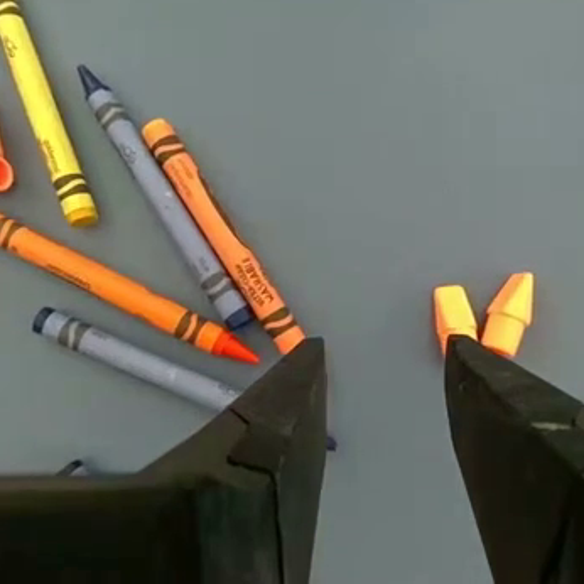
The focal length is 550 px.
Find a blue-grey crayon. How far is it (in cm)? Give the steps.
Pixel: (216, 282)
Endpoints: (80, 66), (242, 325)
Apparent size = sqrt((242 - 80)**2 + (325 - 66)**2) = 305 px
True size ~ 9.3 cm
Depth = focal length * true size / apparent size = 550 * 9.3 / 305 = 16.8 cm
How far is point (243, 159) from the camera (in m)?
0.17
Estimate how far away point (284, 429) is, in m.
0.07
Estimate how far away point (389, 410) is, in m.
0.16
